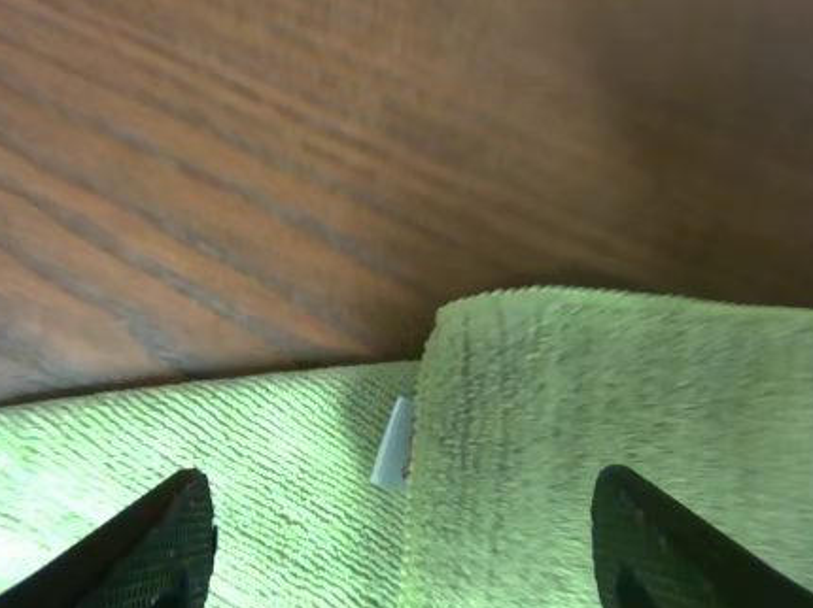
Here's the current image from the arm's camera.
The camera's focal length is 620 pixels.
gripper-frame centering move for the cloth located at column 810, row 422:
11 cm to the right; 3 cm down
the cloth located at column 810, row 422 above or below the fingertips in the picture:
above
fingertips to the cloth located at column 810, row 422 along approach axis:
6 cm
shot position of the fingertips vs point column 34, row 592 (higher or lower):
higher
